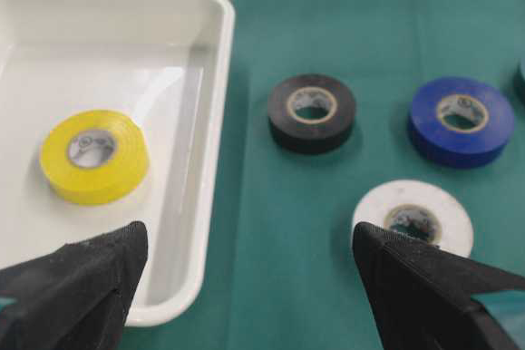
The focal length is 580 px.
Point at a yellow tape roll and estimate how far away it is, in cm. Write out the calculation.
Location: (94, 156)
Opposite edges: (46, 177), (142, 138)
Apparent size = √((142 - 46)² + (177 - 138)²) = 104 px
Physical size ≈ 7.2 cm
Distance = focal length · physical size / apparent size = 580 · 7.2 / 104 = 40.2 cm
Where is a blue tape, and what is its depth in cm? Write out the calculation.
Location: (445, 144)
Opposite edges: (409, 114), (511, 131)
Apparent size = √((511 - 409)² + (131 - 114)²) = 103 px
Physical size ≈ 7.3 cm
Distance = focal length · physical size / apparent size = 580 · 7.3 / 103 = 41.1 cm
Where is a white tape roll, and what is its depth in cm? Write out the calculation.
Location: (413, 208)
Opposite edges: (362, 198), (472, 226)
Apparent size = √((472 - 362)² + (226 - 198)²) = 114 px
Physical size ≈ 7.2 cm
Distance = focal length · physical size / apparent size = 580 · 7.2 / 114 = 36.6 cm
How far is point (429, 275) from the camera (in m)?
0.115
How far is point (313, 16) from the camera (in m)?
0.518
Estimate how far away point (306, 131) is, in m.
0.423
